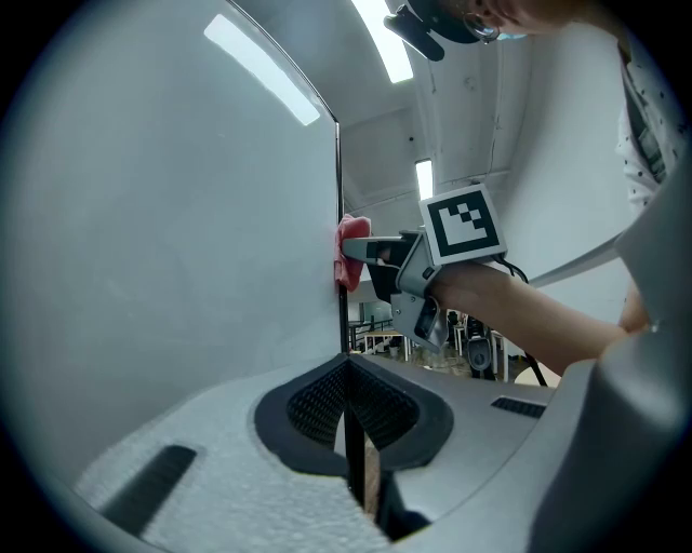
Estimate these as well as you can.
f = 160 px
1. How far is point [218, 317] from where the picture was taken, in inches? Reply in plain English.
Point [218, 317] lies at roughly 3.7in from the camera.
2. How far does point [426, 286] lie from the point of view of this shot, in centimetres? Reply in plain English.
The camera sees point [426, 286] at a depth of 13.8cm.
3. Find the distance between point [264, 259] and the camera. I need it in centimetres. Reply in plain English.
The camera is separated from point [264, 259] by 13.4cm.
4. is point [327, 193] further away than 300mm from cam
no
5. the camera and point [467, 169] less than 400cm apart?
yes
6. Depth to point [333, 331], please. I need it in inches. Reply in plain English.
Point [333, 331] sits 8.0in from the camera.
